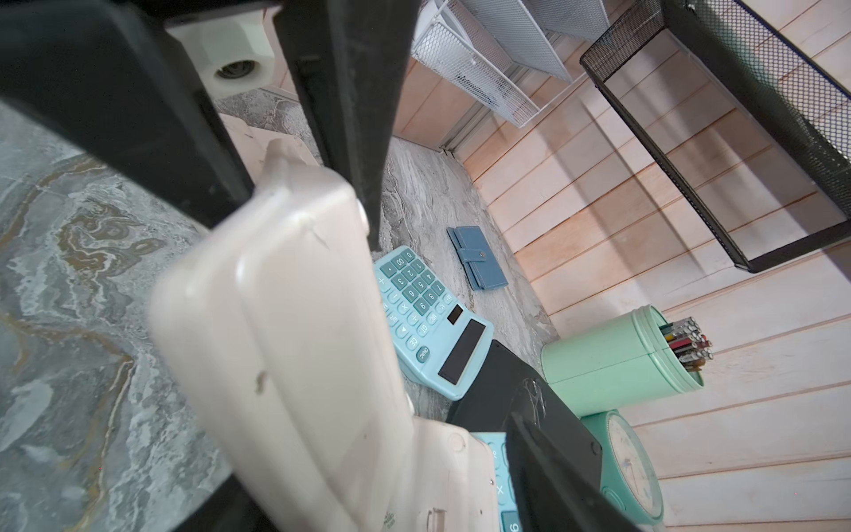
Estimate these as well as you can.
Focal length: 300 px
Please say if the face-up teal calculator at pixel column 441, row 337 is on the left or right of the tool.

Right.

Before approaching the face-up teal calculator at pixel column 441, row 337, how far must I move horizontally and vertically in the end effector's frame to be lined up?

1.3 in right, 4.6 in down.

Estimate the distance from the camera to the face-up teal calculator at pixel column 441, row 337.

12.3 in.

